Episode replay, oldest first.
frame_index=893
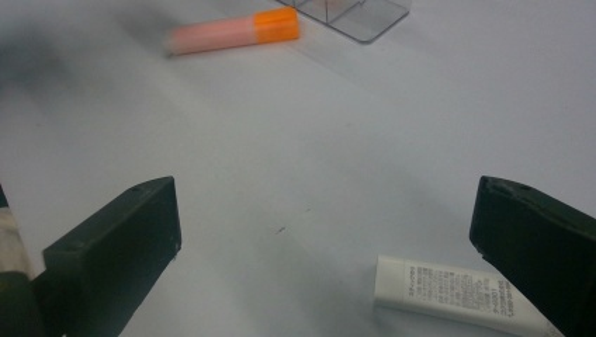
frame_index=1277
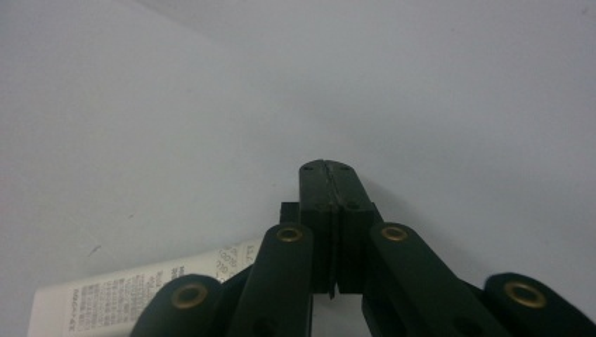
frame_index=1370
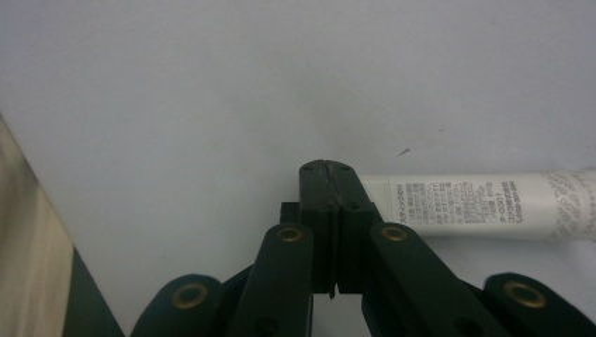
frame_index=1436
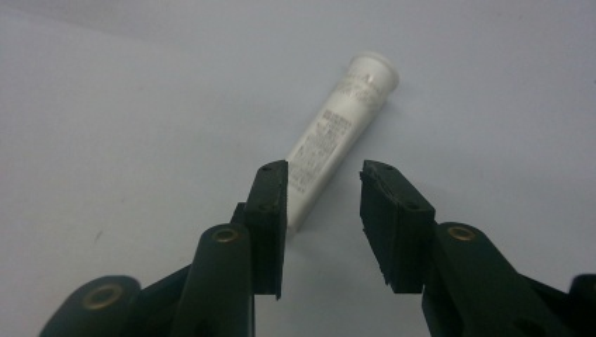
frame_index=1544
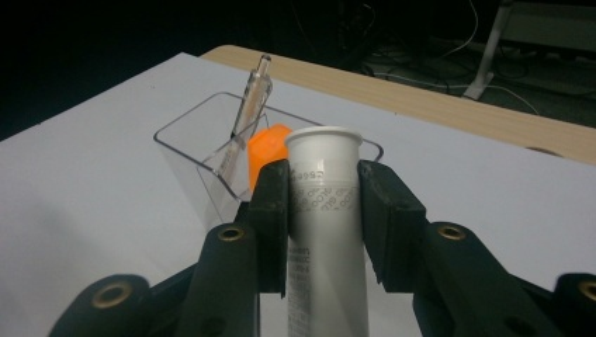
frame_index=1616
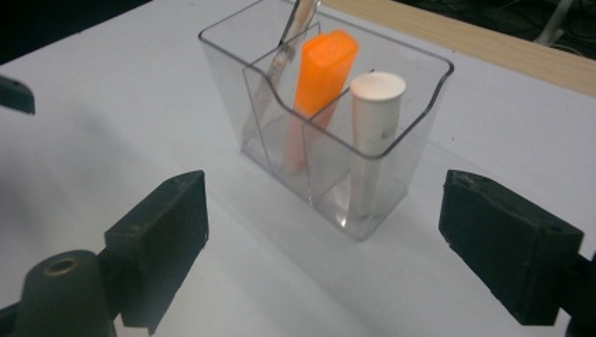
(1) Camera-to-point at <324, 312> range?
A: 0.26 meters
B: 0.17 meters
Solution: B
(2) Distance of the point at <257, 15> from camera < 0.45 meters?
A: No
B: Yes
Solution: B
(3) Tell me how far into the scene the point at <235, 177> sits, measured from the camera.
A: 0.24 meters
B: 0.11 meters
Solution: A
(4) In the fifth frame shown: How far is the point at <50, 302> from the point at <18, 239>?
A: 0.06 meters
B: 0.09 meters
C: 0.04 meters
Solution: B
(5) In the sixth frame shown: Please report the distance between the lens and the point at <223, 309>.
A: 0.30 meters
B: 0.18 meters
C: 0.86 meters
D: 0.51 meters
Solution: B
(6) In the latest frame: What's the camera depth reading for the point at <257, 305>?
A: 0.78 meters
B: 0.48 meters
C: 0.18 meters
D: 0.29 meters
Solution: C
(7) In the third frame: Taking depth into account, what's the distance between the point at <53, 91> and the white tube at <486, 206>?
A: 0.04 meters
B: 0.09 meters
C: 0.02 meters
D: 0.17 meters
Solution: D
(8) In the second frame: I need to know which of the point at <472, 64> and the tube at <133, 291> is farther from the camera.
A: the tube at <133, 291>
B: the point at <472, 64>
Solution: B
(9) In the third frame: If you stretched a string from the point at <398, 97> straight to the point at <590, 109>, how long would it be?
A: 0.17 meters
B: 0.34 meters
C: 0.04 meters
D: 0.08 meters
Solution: D
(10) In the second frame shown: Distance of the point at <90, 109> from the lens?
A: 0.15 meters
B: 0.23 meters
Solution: A
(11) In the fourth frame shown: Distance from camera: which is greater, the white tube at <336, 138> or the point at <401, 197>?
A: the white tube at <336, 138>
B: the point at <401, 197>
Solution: A
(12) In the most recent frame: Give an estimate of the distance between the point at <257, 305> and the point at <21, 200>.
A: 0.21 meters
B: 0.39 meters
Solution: A
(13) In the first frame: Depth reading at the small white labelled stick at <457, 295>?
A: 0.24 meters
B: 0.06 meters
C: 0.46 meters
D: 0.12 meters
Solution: D
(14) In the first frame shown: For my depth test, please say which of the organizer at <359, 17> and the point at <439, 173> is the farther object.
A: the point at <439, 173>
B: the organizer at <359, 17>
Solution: B
